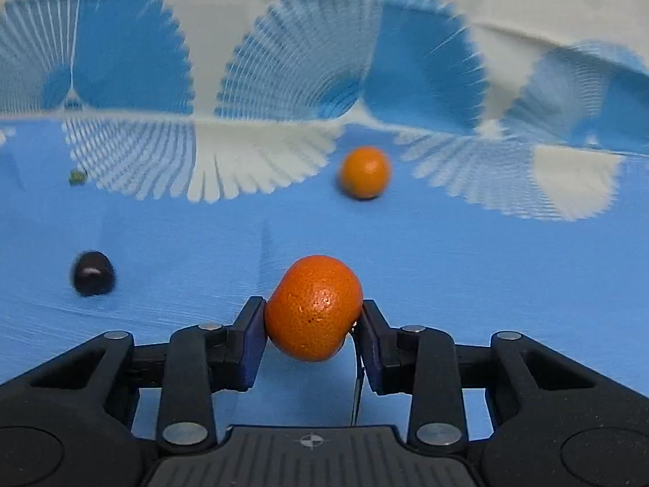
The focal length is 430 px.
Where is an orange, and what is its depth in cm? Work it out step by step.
Position in the image: (315, 305)
Endpoints: (276, 287), (350, 328)
Size in the image = sqrt((350 - 276)**2 + (328 - 287)**2) = 85 px
True size ~ 2.5 cm
Distance from the camera = focal length * true size / size in the image = 430 * 2.5 / 85 = 12.6 cm
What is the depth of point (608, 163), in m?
0.366
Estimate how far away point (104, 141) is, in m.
0.349
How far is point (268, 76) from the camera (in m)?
0.394
